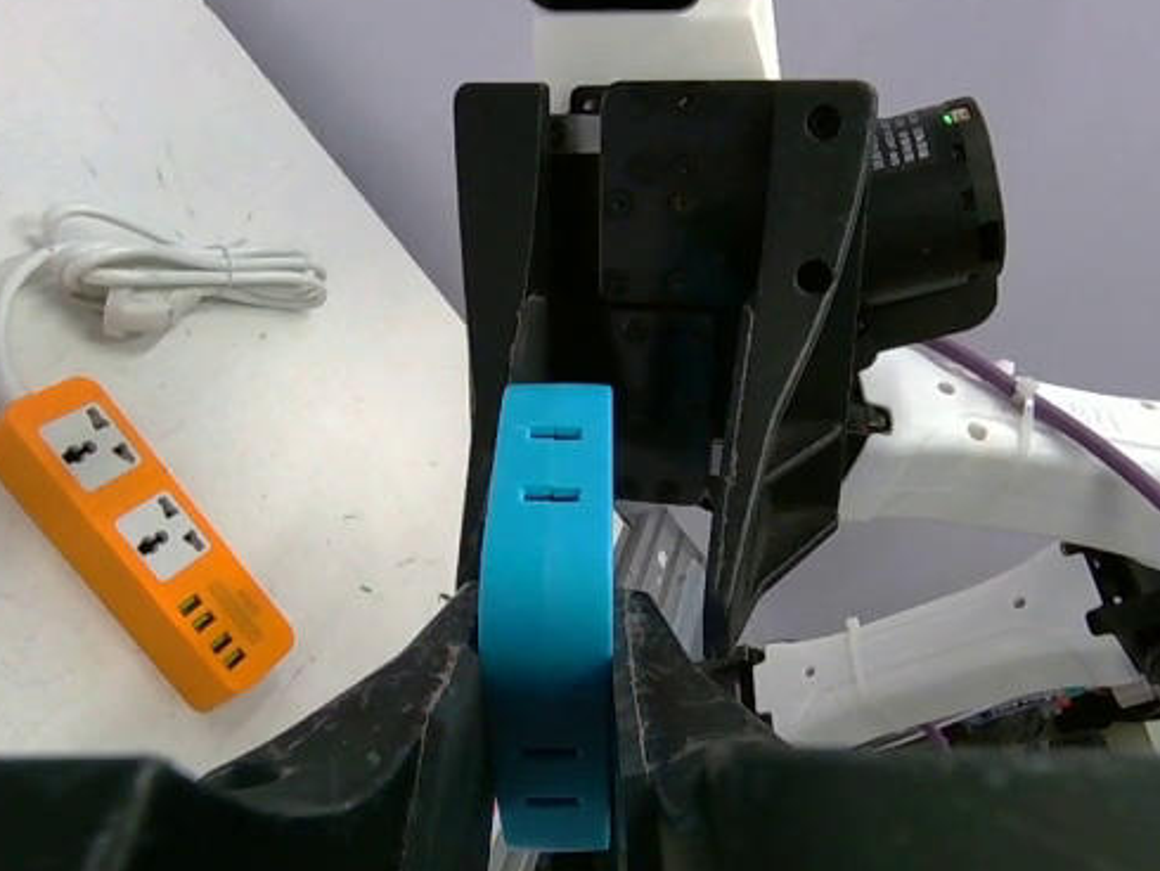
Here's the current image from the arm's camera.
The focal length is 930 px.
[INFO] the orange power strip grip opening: 5.6 cm.
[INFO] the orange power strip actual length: 15.9 cm.
